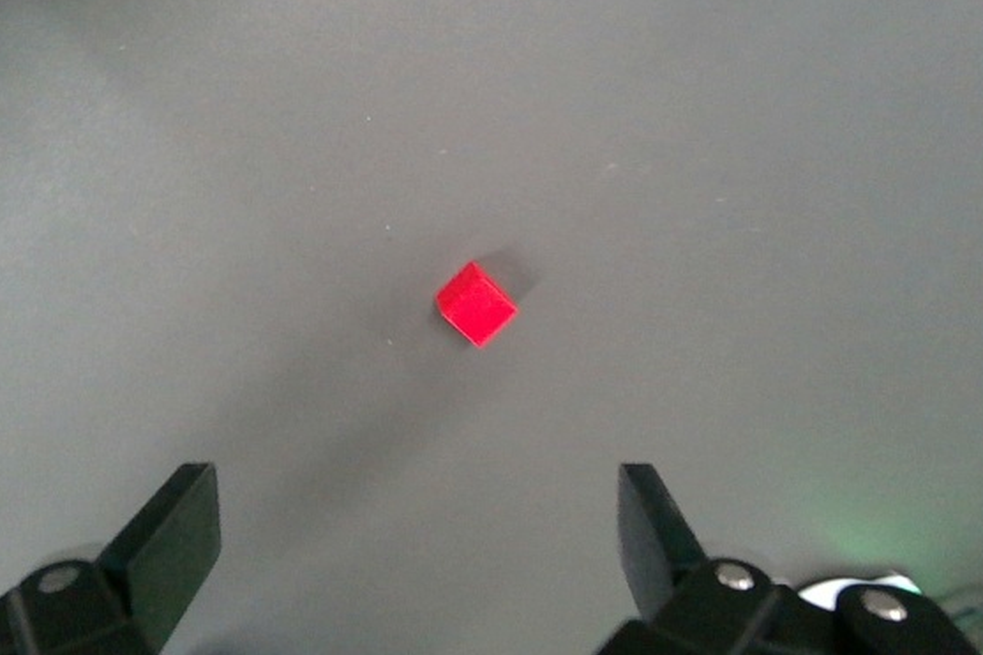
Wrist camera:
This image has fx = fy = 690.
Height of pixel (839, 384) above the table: 0.00 m
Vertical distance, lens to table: 0.43 m
